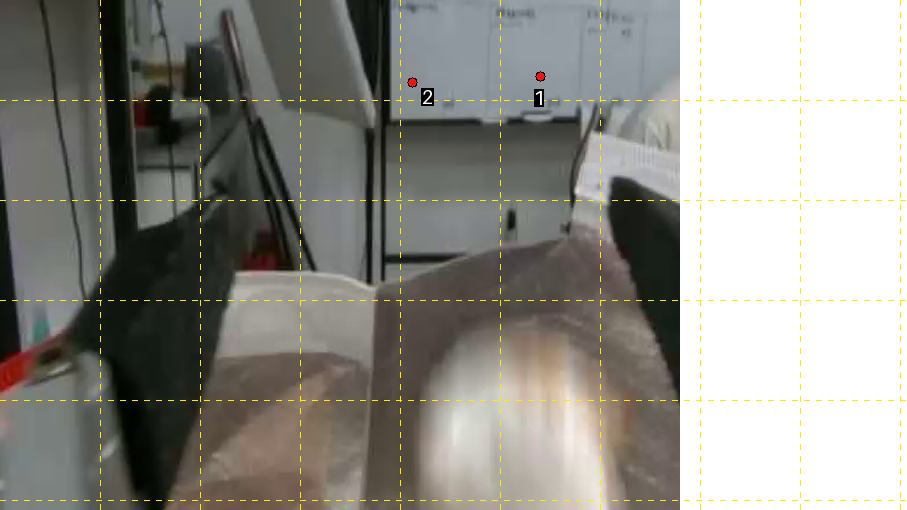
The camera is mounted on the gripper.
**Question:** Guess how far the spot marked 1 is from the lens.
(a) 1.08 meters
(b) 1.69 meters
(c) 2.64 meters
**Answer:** (c)

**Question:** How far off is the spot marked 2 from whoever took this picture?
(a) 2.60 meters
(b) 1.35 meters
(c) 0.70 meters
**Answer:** (a)

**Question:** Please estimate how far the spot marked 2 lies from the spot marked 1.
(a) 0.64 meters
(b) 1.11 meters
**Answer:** (a)

